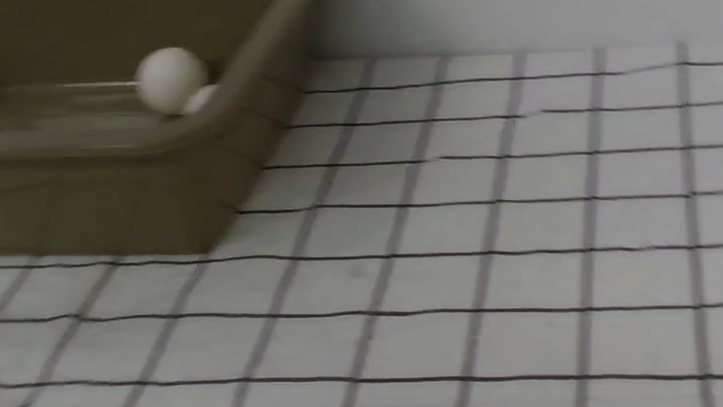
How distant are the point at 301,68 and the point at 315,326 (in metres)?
0.21

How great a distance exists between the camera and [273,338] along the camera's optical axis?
16.46 inches

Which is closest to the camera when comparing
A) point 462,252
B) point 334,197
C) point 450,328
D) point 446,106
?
point 450,328

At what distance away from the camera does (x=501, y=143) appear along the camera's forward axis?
511 mm

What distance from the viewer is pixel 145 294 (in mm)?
460

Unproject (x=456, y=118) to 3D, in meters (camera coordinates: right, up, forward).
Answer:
(0.055, 0.049, 0.538)

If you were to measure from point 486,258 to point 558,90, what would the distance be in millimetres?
154

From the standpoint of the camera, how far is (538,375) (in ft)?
1.21

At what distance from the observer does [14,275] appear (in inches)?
19.41

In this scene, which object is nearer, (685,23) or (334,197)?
(334,197)

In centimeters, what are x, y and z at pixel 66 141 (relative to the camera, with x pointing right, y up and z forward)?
(-12.7, 2.6, 41.8)

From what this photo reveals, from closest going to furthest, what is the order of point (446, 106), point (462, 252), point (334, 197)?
point (462, 252), point (334, 197), point (446, 106)

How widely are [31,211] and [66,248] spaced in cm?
2.8

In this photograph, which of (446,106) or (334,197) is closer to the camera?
(334,197)

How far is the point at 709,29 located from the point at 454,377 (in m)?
0.30

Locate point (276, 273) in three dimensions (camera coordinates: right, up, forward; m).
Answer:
(-0.041, -0.034, 0.454)

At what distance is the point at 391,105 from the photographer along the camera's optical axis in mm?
561

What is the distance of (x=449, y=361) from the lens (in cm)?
38.5

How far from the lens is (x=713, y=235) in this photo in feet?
1.37

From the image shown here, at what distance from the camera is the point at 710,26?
548 mm

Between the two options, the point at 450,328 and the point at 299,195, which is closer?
the point at 450,328

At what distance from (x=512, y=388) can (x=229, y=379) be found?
12.3 cm

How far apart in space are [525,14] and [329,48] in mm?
131
